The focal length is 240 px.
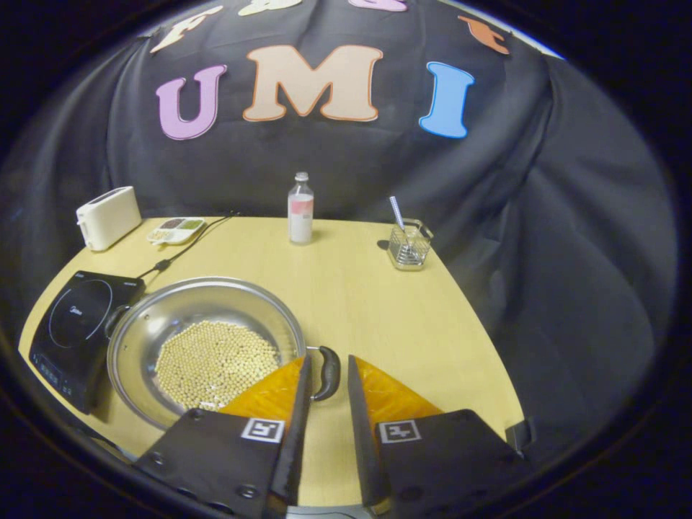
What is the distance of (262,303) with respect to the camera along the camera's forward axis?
30.7cm

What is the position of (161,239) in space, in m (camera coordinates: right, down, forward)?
(-0.518, -0.068, 0.503)

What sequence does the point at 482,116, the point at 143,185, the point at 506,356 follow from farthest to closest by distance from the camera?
the point at 506,356, the point at 143,185, the point at 482,116

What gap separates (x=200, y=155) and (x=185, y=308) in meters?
0.564

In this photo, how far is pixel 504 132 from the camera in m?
0.476

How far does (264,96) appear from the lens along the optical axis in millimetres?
456

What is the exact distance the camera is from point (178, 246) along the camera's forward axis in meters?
0.516

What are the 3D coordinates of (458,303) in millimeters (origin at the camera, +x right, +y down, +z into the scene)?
(229, 98, 426)

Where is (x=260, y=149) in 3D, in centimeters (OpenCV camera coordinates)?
(-24.2, -36.3, 57.4)

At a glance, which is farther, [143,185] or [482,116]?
[143,185]

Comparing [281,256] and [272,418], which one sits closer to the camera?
[272,418]

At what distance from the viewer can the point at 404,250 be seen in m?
0.486

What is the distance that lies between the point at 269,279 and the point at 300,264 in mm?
85

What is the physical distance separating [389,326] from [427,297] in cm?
12.2

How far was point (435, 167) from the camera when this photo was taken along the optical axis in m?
0.603

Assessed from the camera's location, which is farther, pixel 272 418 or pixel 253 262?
pixel 253 262

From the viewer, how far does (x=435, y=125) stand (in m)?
0.514

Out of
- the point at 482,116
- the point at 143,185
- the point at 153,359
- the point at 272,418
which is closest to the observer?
the point at 272,418

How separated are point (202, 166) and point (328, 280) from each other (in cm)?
57.6

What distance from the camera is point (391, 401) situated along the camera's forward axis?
84 millimetres

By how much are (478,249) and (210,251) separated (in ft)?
2.873

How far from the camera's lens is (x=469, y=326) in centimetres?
37.0

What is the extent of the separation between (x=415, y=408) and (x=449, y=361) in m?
0.286
